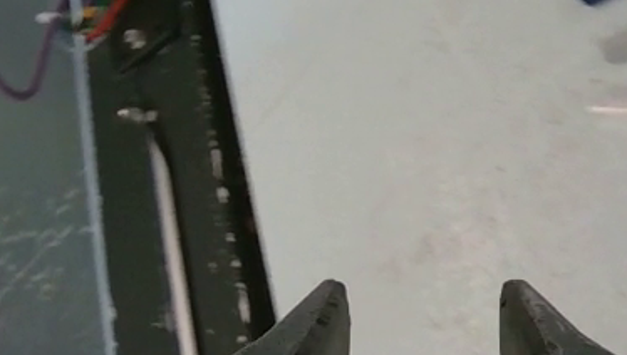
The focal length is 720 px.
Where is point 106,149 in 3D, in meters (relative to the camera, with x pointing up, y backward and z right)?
(0.020, -0.564, -0.150)

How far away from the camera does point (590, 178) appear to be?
31.9 centimetres

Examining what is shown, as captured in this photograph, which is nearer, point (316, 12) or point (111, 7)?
point (316, 12)

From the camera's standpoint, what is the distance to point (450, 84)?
38.3cm

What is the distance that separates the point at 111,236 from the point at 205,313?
0.372 ft

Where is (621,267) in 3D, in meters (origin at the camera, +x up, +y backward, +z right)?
(-0.039, -0.301, 0.135)

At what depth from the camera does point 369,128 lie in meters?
0.412

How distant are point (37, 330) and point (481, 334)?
37.0 centimetres

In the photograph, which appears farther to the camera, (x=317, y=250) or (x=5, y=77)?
(x=5, y=77)

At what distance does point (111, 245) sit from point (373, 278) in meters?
0.227

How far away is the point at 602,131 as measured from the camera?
320mm

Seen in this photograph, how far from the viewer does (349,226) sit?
0.406m

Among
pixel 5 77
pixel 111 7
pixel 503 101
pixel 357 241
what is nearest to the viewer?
pixel 503 101

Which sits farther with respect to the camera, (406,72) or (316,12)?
(316,12)

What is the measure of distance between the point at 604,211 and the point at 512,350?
0.217 m

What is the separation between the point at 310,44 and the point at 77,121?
23.4 centimetres

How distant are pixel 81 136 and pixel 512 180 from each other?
1.210 feet

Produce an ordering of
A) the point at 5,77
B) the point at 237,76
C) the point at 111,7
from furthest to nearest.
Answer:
the point at 5,77 > the point at 111,7 > the point at 237,76

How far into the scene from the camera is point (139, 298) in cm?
50.2

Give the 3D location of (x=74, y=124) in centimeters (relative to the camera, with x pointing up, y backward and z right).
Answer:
(4.0, -60.2, -18.3)

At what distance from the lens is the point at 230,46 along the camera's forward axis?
508 millimetres

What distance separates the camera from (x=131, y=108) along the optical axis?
552mm

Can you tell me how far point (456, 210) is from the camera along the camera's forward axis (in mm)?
362
